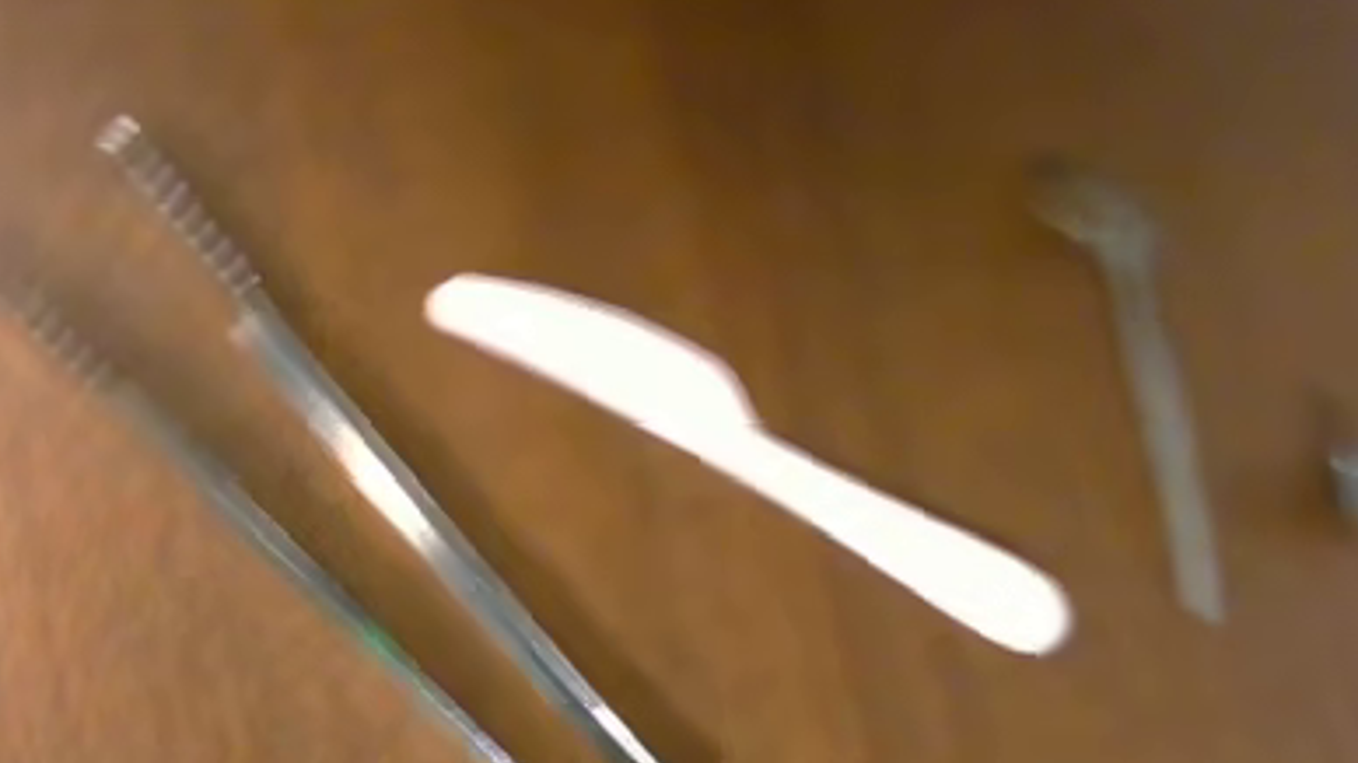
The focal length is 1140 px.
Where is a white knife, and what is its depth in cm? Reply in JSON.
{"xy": [747, 460], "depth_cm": 28.0}
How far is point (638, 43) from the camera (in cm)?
30.0
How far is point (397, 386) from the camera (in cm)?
26.0
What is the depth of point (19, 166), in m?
0.247
